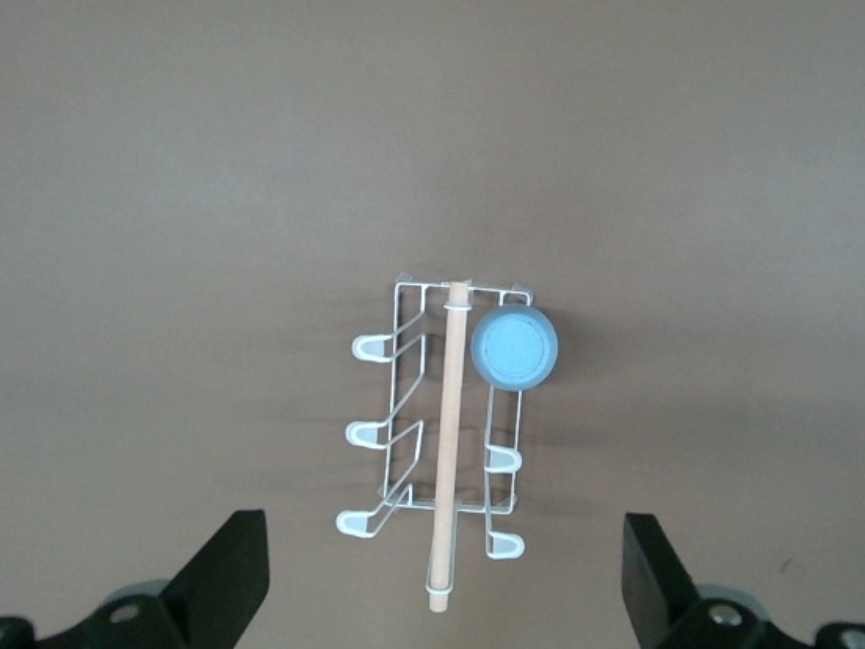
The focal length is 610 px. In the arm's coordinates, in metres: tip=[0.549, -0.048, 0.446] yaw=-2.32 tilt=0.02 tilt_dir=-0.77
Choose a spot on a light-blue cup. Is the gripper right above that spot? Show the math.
Light-blue cup: pixel (514, 344)
Spot straight below the gripper: (473, 349)
Gap right in the image ≈ 0.034 m
Gap up in the image ≈ 0.024 m
Image right, in the arm's axes = (cos(yaw), sin(yaw)) = (cos(-2.32), sin(-2.32)) = (-0.681, -0.732)
Image up, in the arm's axes = (-sin(yaw), cos(yaw)) = (0.732, -0.681)
Move = gap right · image right + gap up · image up = 0.034 · (-0.681, -0.732) + 0.024 · (0.732, -0.681) = (-0.006, -0.041) m
Target = tip + move = (0.549, -0.048) + (-0.006, -0.041) = (0.543, -0.089) m
Distance to move = √((-0.006)² + (-0.041)²) = 0.041 m
Lined up (within 0.02 m)? 0.041 ≥ 0.02, so no
